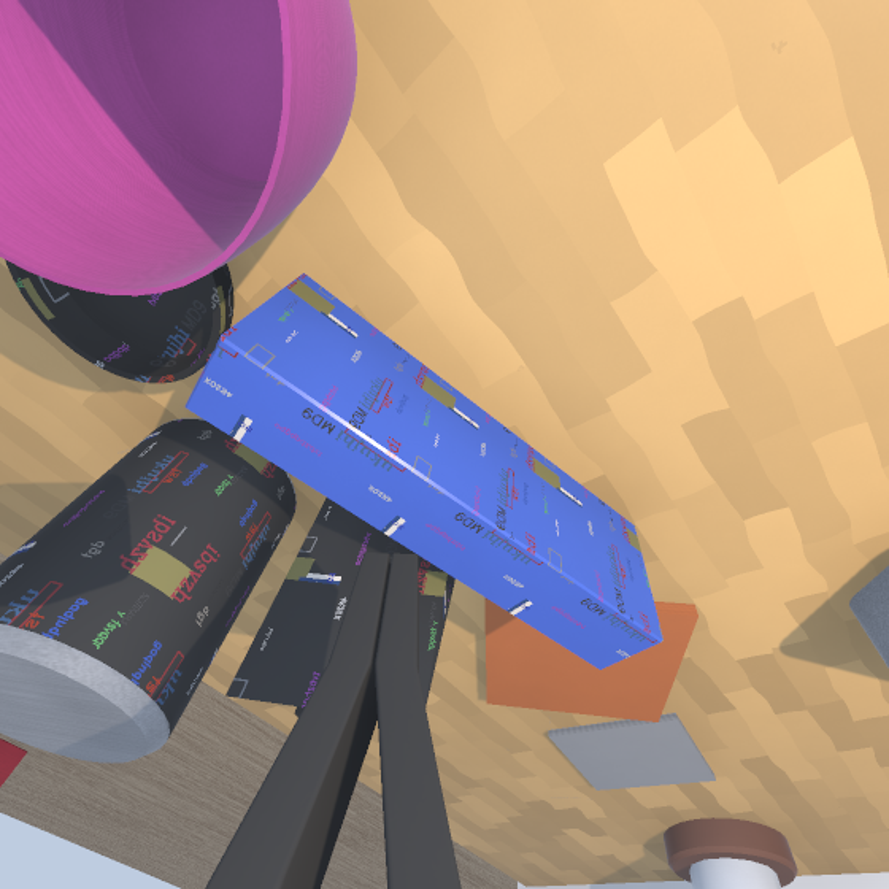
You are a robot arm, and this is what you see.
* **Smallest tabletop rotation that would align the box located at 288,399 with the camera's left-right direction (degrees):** 38
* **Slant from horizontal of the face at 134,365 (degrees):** 83
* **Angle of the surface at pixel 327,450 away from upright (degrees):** 90
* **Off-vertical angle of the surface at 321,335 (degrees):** 0
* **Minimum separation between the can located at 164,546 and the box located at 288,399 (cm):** 5
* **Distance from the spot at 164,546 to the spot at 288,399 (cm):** 7
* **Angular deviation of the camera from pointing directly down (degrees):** 36
